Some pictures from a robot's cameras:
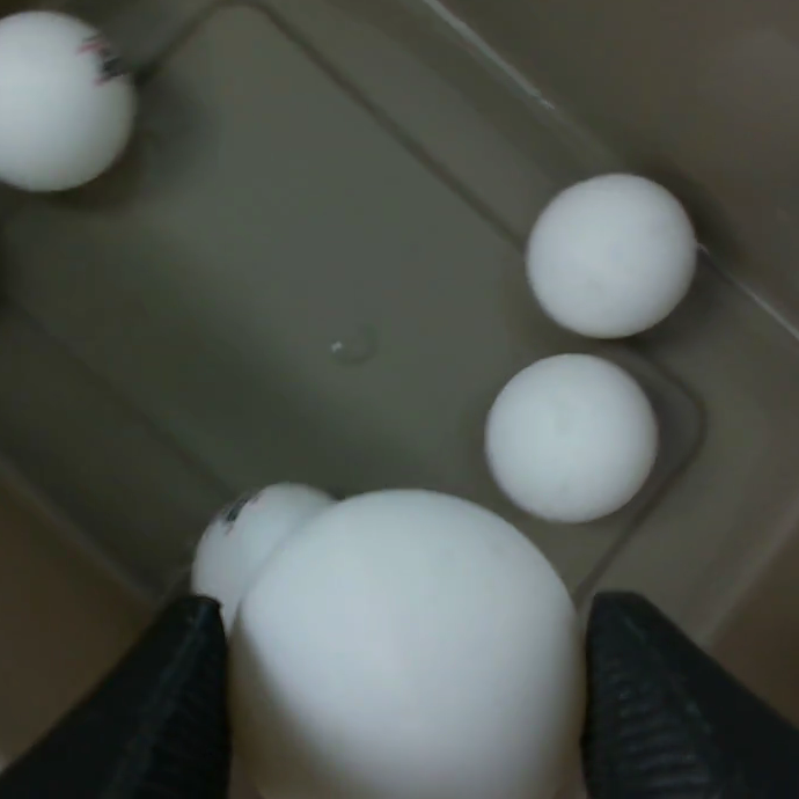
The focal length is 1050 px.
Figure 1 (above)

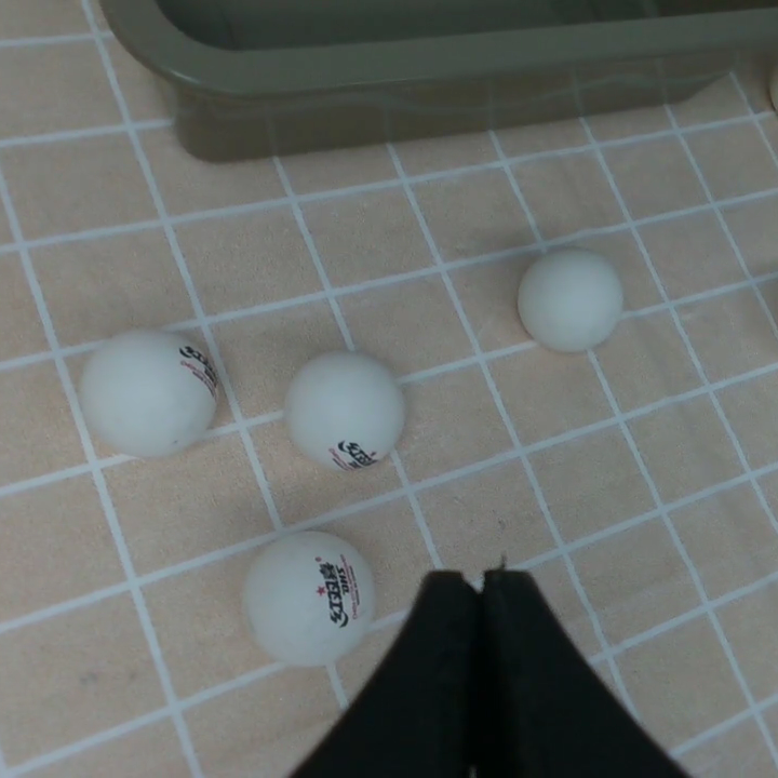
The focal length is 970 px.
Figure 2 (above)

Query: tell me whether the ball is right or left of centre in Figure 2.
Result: left
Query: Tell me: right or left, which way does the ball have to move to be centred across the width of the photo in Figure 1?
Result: left
